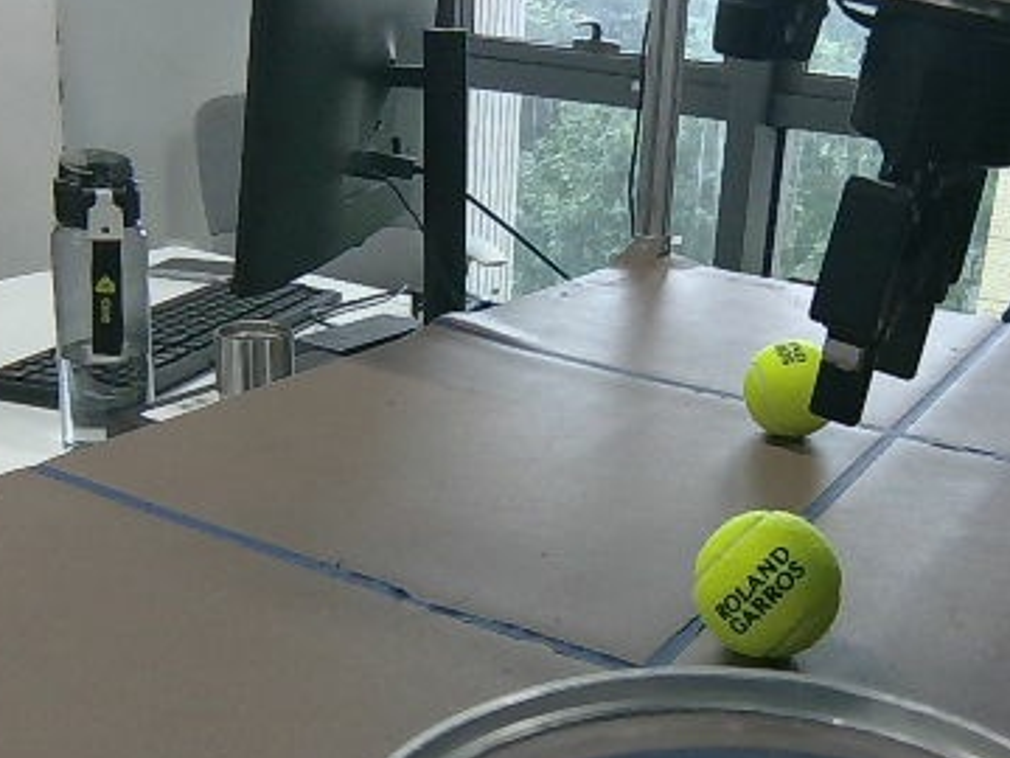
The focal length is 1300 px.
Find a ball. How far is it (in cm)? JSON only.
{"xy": [764, 571], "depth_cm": 58.2}
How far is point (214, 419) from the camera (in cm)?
85.5
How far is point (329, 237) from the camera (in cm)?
113.0
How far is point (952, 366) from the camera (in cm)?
111.3
